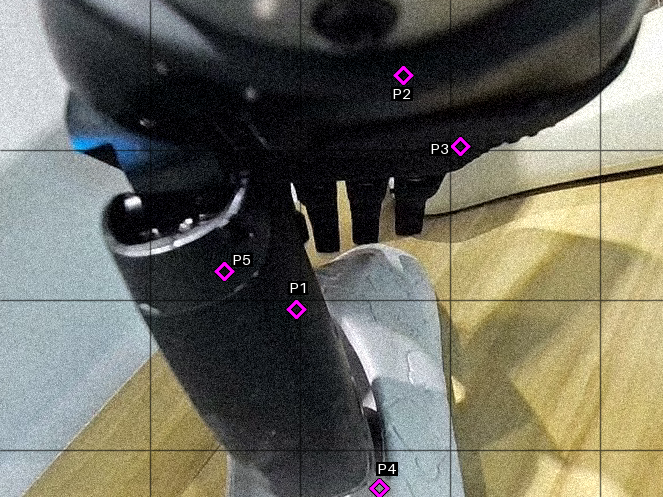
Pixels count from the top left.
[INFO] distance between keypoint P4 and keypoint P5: 7.7 centimetres
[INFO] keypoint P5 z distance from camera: 5.7 centimetres
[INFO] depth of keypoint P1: 6.7 centimetres
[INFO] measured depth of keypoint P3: 6.3 centimetres
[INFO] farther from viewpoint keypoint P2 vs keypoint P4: keypoint P4
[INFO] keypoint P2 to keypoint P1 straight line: 4.3 centimetres
